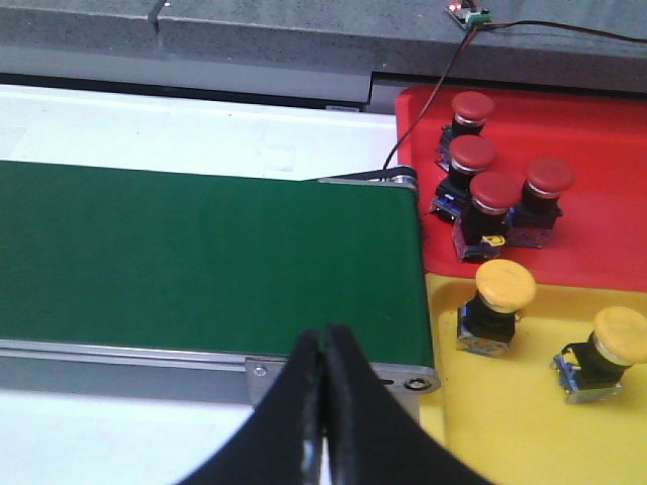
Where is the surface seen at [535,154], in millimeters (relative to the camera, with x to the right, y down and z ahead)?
(226, -81, 527)

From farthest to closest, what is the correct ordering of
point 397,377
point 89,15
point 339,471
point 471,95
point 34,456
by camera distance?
point 89,15 > point 471,95 > point 34,456 > point 397,377 > point 339,471

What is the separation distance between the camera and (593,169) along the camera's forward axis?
51.5 cm

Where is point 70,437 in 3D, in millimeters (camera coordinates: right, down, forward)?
(-160, 132, 321)

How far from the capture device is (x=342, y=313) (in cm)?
31.1

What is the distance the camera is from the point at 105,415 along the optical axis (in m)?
0.330

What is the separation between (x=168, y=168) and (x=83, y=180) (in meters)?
0.125

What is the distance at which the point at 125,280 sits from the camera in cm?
31.9

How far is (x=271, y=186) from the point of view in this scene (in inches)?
14.97

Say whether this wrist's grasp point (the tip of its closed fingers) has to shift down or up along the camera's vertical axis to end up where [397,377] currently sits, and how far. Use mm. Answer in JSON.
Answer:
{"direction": "down", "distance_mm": 53}

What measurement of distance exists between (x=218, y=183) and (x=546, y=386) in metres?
0.281

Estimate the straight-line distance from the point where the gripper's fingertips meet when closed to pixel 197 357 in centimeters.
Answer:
19.4

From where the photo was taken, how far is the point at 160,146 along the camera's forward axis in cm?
51.5

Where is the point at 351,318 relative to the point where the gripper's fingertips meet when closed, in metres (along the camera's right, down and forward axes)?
(0.016, 0.023, 0.192)

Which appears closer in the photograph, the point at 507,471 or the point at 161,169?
the point at 507,471

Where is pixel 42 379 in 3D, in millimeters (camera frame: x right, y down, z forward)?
(-188, 101, 340)

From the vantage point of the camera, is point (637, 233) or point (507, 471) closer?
point (507, 471)

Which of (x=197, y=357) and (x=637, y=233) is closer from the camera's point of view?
(x=197, y=357)

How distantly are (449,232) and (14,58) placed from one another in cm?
50.0

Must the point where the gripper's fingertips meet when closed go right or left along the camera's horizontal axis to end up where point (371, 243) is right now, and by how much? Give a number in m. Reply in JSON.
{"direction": "right", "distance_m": 0.033}

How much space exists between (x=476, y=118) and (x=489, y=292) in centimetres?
19.1

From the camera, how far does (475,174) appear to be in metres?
0.409

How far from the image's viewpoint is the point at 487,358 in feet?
1.216

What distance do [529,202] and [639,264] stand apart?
122 mm

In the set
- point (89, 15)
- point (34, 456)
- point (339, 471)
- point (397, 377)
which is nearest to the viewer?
point (339, 471)

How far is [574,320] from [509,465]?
131mm

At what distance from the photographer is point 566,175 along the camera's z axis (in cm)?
39.0
